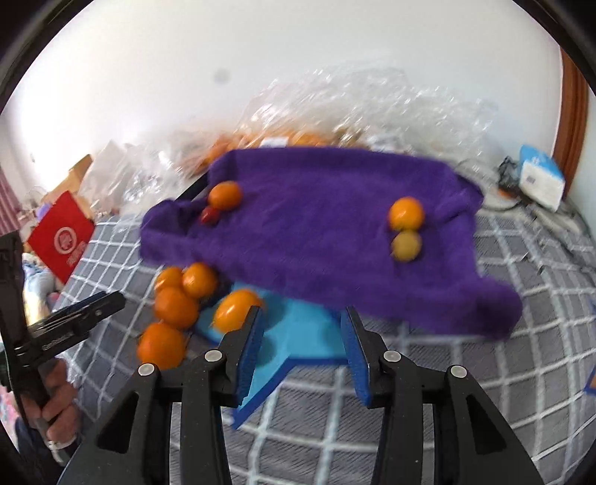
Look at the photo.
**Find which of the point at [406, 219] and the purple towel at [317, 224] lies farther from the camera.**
purple towel at [317, 224]

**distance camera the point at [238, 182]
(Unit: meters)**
0.319

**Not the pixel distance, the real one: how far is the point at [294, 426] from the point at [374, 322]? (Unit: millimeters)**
93

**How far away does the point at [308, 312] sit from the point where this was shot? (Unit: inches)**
6.8

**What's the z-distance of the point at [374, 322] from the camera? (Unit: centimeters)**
15.9

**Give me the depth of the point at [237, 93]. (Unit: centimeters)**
38.0

